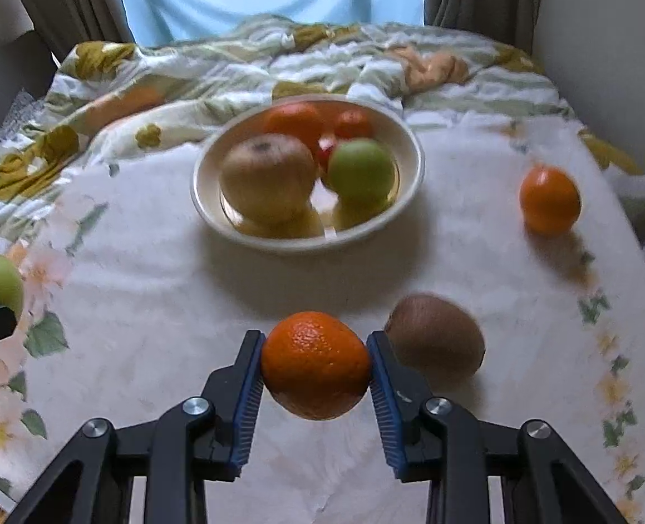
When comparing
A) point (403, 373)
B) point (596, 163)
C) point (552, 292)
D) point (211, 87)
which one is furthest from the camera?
point (211, 87)

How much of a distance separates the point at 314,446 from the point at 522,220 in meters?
0.24

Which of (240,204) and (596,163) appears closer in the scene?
(240,204)

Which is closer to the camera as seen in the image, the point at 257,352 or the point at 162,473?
the point at 162,473

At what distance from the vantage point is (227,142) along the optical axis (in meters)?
0.32

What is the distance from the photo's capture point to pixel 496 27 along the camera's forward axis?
3.315 feet

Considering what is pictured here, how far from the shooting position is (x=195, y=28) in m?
1.21

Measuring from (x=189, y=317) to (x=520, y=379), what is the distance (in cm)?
23.8

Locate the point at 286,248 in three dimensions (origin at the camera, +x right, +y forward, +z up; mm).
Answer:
(-24, 225, 9)

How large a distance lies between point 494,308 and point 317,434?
5.83 inches

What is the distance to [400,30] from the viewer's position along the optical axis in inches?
37.94

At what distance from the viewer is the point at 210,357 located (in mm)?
221

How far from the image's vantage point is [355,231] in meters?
0.23

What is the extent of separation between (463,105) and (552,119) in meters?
0.41

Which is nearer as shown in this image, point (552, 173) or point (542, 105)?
point (552, 173)

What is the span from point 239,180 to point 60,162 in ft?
2.92

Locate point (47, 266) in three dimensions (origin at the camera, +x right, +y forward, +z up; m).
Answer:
(-0.299, 0.284, -0.007)

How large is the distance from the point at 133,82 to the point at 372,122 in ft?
2.57

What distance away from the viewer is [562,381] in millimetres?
184

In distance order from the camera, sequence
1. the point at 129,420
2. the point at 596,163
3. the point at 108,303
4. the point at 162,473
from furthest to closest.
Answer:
the point at 596,163, the point at 108,303, the point at 129,420, the point at 162,473

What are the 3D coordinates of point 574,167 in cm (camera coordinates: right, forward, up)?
(27.7, 28.9, 10.2)

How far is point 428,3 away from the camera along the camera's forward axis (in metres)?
1.04

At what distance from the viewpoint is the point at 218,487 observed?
17.0 cm
